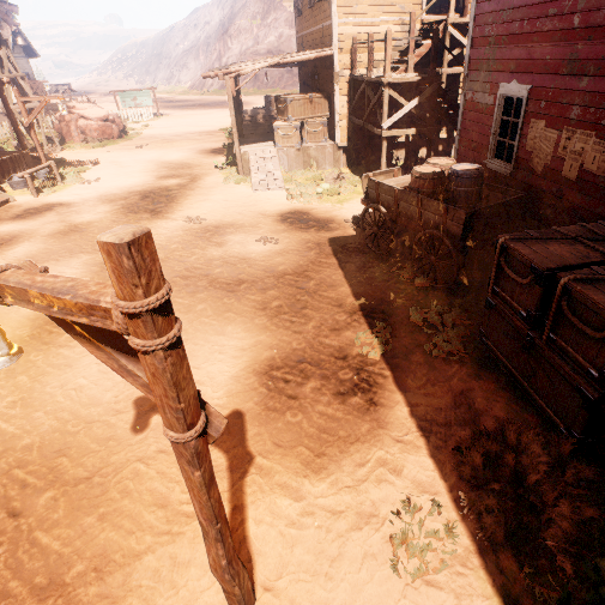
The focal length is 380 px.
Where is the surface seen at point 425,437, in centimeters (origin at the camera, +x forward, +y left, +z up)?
(459, -147, -159)

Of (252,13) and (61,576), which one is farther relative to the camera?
(252,13)

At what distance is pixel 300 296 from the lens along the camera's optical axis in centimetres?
737

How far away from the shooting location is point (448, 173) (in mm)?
7184

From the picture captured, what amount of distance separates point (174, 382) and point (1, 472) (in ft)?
14.1

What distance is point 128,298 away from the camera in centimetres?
168

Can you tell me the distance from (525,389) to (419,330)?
178 cm

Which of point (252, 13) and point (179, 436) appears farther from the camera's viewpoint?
point (252, 13)

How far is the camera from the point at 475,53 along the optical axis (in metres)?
8.02

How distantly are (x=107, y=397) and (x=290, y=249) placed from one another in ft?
16.4

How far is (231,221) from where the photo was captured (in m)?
10.9

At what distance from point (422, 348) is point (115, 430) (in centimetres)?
436

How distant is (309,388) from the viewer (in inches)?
213

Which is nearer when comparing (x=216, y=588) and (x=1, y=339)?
(x=1, y=339)

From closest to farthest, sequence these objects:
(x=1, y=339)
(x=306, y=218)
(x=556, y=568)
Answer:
(x=1, y=339), (x=556, y=568), (x=306, y=218)

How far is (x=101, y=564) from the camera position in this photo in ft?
12.7

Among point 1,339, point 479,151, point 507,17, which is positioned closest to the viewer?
point 1,339

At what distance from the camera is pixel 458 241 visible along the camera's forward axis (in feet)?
21.6

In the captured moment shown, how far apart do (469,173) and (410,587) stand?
6.29 metres

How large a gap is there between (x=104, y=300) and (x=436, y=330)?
541 centimetres

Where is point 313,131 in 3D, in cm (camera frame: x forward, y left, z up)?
(1455, -44, 675)

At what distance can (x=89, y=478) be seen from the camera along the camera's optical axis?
463 cm

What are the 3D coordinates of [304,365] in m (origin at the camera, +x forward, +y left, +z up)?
(5.79, -0.05, -0.92)
